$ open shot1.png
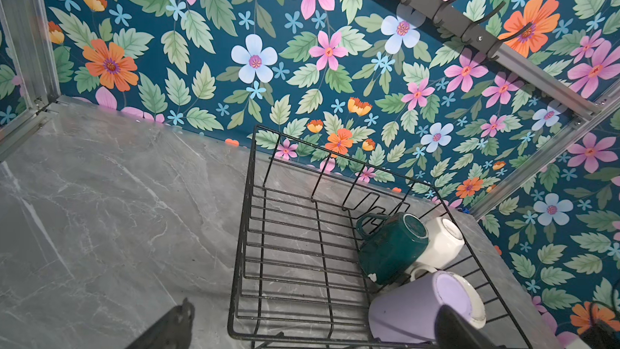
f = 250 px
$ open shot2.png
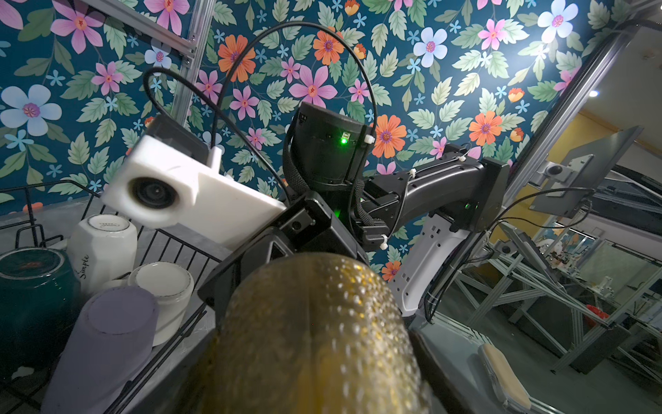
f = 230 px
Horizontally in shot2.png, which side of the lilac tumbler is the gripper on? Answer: right
